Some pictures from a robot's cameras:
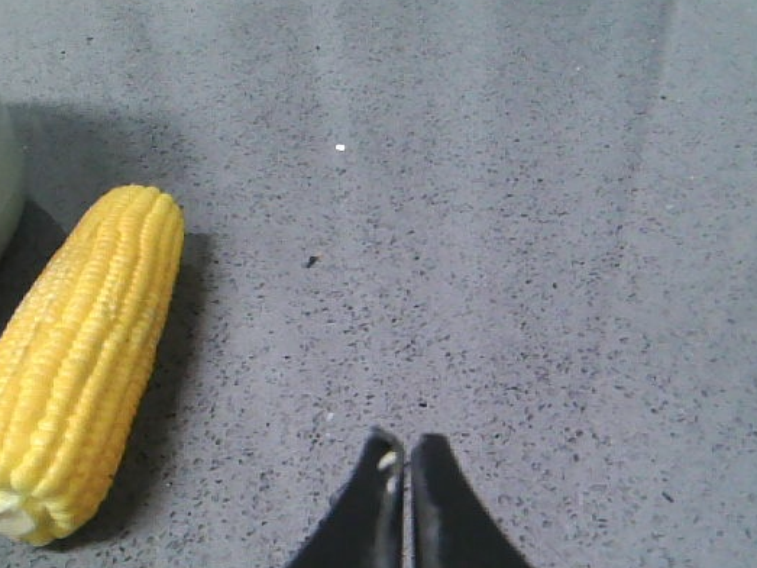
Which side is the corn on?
left

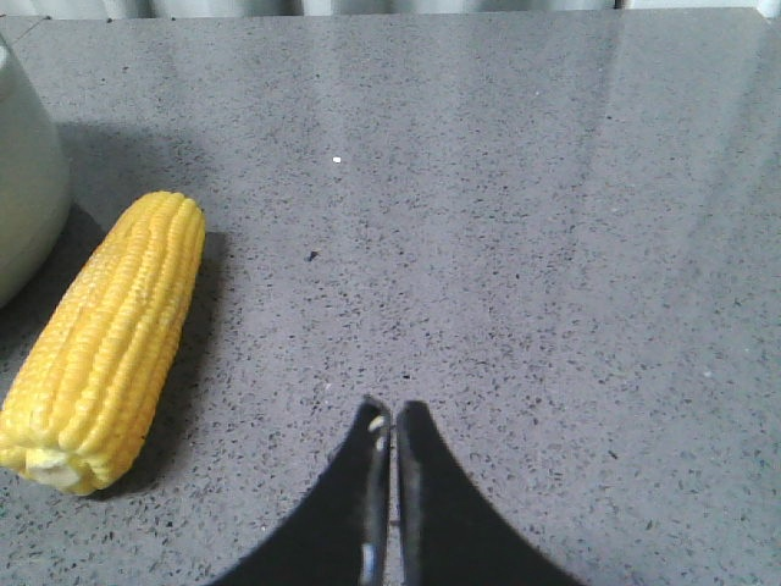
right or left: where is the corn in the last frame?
left

